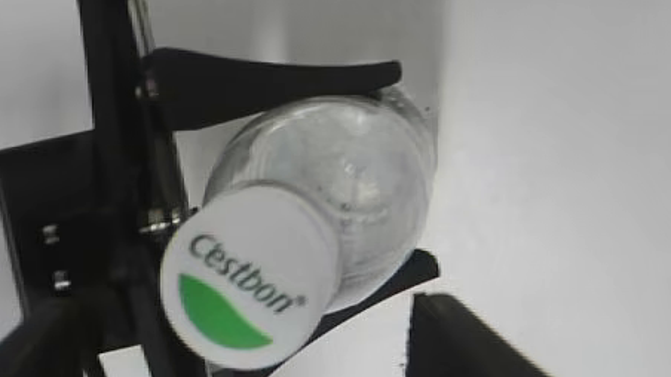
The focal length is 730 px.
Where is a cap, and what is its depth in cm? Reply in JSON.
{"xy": [245, 288], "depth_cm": 13.3}
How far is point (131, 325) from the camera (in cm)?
20.6
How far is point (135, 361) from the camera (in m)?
0.356
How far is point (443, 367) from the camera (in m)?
0.101
